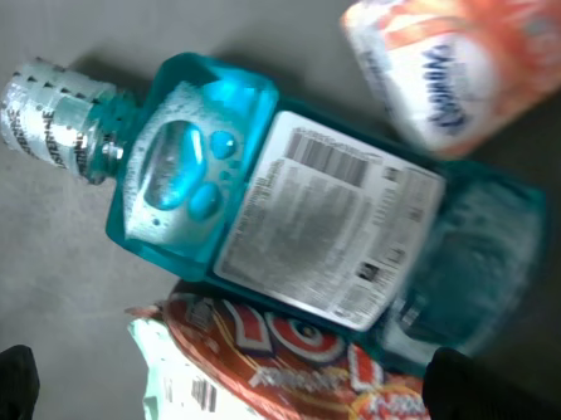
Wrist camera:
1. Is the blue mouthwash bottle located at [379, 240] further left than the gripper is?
No.
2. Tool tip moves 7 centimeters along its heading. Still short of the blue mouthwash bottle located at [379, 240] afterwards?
No.
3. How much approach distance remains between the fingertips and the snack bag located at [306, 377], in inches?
Around 1.0 inches.
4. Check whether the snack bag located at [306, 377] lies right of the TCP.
Yes.
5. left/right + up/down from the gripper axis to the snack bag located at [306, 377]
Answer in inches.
Right by 1.0 inches, down by 1.2 inches.
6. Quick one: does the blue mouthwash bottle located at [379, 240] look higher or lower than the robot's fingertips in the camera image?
Higher.
